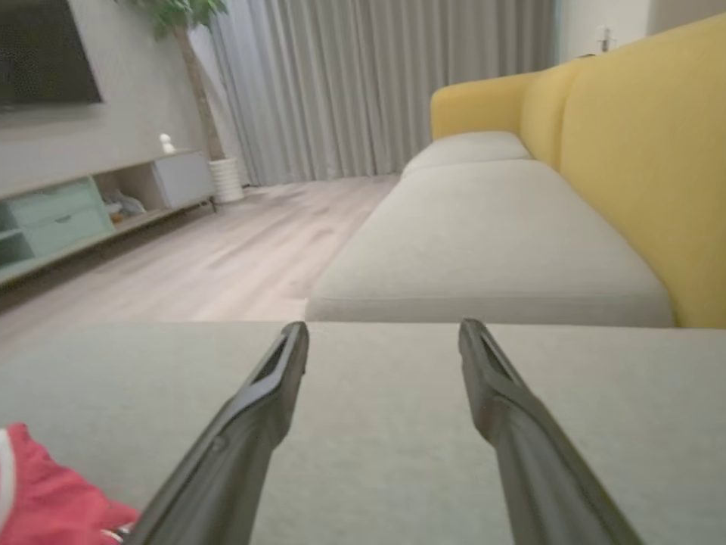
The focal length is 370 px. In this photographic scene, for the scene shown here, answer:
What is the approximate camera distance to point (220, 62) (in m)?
3.669

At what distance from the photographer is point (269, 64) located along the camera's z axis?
11.746 feet

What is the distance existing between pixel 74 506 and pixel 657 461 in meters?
0.363

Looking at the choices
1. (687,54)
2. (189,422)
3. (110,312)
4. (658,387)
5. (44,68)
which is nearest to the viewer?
(658,387)

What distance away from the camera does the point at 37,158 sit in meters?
2.148

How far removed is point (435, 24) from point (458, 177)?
260.5cm

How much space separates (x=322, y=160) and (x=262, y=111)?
0.722 meters

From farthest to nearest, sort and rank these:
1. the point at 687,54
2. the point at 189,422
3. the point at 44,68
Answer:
1. the point at 44,68
2. the point at 687,54
3. the point at 189,422

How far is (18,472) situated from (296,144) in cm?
385.1

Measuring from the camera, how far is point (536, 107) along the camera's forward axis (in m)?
1.799

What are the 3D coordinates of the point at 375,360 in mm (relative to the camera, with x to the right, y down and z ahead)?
(12, 84, 348)

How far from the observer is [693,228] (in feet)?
1.567

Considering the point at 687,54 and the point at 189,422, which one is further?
the point at 687,54

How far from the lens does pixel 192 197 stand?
2.803m

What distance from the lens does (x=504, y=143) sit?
6.444ft

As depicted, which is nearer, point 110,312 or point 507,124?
point 110,312

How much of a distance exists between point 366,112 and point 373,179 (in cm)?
60.2

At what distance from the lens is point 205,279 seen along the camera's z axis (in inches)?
67.55

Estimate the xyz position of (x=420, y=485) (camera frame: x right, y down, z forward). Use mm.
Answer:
(35, 130, 217)

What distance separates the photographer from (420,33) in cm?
319.4

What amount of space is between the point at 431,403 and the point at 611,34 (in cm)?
213.7

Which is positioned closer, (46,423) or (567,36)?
(46,423)

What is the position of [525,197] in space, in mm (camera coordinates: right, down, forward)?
(386, -176, 884)
